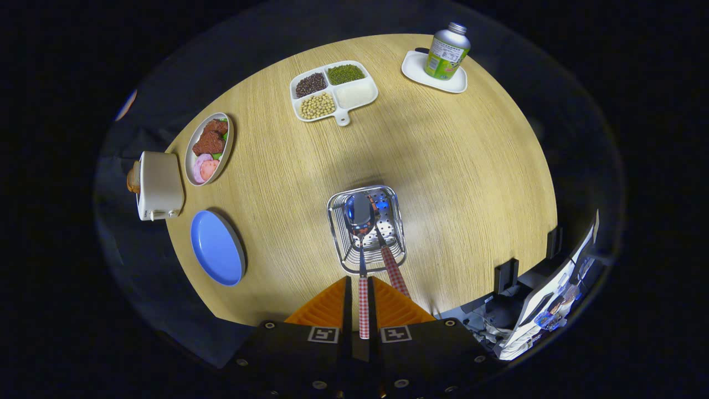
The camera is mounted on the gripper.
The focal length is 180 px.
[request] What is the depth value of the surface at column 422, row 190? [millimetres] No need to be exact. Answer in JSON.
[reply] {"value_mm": 267}
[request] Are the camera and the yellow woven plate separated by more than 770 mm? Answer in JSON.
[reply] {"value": null}
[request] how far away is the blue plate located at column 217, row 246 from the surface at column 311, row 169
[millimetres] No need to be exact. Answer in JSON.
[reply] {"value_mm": 313}
